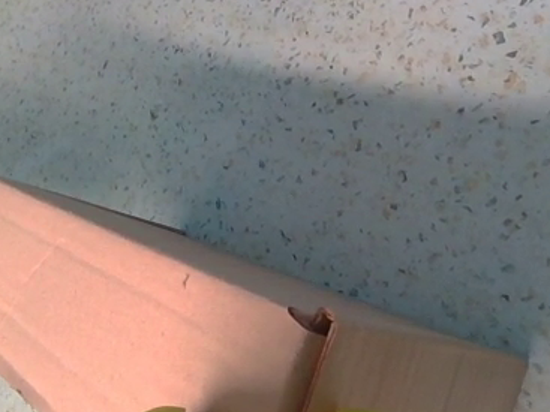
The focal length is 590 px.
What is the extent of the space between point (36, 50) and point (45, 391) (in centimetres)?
32.7

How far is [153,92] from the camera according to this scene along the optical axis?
0.974 feet

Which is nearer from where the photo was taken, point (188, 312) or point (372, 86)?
point (188, 312)

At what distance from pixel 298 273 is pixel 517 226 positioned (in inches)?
3.05

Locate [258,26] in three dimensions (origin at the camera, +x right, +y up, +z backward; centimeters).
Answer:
(-0.7, 7.9, -25.9)

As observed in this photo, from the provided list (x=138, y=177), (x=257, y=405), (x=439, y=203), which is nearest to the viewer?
(x=257, y=405)

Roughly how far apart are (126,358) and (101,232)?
0.028m

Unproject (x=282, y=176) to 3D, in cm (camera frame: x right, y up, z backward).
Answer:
(0.3, 1.2, -23.0)

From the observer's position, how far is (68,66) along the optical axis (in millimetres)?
361

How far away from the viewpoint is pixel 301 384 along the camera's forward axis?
0.084 meters

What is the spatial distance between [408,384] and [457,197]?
0.295 ft

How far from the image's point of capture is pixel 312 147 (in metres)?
0.224

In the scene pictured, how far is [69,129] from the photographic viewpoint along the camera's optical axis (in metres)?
0.342

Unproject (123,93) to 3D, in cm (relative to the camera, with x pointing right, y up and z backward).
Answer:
(-8.2, 6.0, -31.5)

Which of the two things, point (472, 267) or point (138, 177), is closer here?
point (472, 267)

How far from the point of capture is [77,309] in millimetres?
122

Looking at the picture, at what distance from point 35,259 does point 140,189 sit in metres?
0.150

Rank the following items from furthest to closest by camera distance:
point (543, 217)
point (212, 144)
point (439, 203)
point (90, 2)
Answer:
point (90, 2) → point (212, 144) → point (439, 203) → point (543, 217)

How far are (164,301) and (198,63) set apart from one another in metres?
0.194

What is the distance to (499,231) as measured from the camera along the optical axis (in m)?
0.173

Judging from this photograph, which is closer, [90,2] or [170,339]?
[170,339]

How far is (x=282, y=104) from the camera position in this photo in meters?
0.239

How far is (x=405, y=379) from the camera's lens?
106 millimetres
